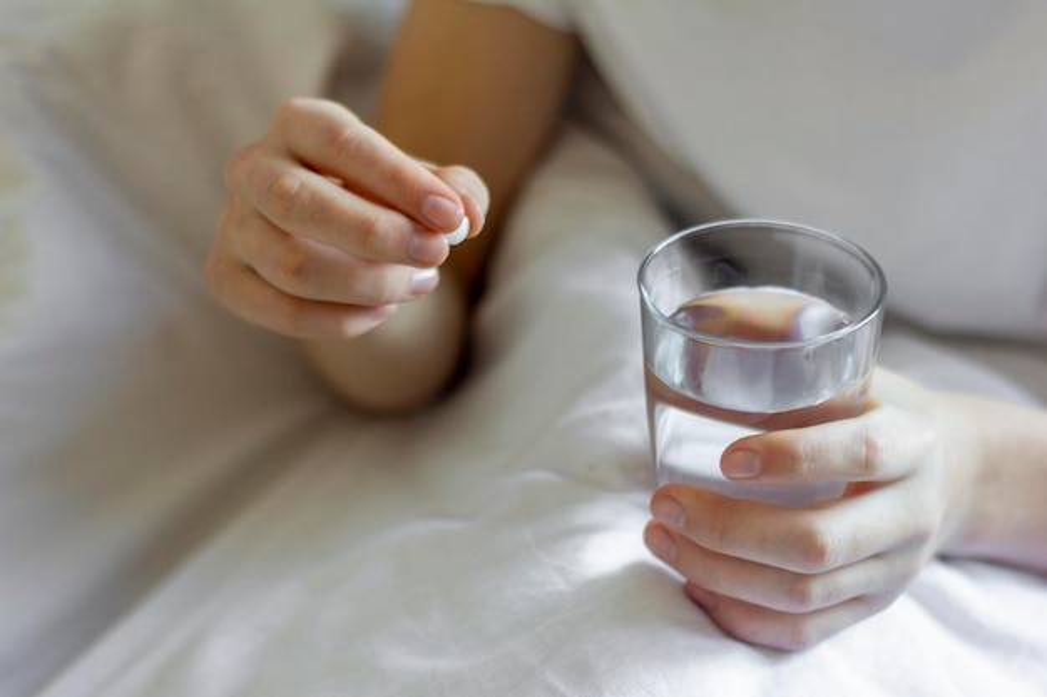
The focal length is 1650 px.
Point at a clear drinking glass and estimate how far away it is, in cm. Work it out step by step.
Position in the image: (755, 341)
Edges: (668, 482), (818, 231)
Size in pixels = sqrt((818 - 668)^2 + (482 - 231)^2) = 292 px
Physical size ≈ 9.0 cm
Distance = focal length * physical size / size in pixels = 1650 * 9.0 / 292 = 50.9 cm
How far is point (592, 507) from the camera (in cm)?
53.6
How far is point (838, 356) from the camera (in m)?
0.476
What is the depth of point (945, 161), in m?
0.610
